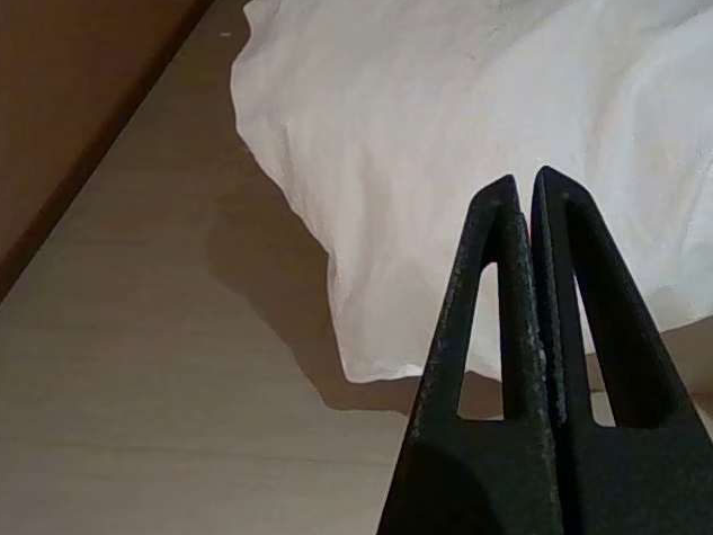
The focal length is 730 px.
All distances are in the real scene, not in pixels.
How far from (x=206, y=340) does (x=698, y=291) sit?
0.774 m

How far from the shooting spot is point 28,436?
1116 mm

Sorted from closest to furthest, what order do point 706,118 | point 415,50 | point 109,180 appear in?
point 706,118 → point 415,50 → point 109,180

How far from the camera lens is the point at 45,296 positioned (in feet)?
4.246

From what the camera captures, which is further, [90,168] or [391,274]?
[90,168]

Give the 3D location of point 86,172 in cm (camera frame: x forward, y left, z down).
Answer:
(149.4, 51.3, -18.5)

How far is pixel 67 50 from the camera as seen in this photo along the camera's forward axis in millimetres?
1430

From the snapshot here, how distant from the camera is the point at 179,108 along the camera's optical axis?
63.37 inches

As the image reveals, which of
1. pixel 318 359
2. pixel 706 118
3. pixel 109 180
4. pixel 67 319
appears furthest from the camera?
pixel 109 180

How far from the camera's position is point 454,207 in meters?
0.637

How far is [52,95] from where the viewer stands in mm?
1406

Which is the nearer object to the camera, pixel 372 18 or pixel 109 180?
pixel 372 18

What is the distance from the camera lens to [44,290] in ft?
4.273

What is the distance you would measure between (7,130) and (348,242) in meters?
0.835

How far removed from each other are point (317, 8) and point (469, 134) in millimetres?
208

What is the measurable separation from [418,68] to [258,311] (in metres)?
0.647

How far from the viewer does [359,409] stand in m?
1.054

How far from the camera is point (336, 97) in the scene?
67.7 centimetres

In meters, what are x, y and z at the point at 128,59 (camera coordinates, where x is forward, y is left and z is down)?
(1.629, 0.478, -0.447)

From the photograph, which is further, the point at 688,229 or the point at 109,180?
the point at 109,180

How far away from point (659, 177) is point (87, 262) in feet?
3.402

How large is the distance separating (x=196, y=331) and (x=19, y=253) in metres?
0.372

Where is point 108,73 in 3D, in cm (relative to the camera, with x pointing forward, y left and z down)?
(156.3, 49.8, -39.7)
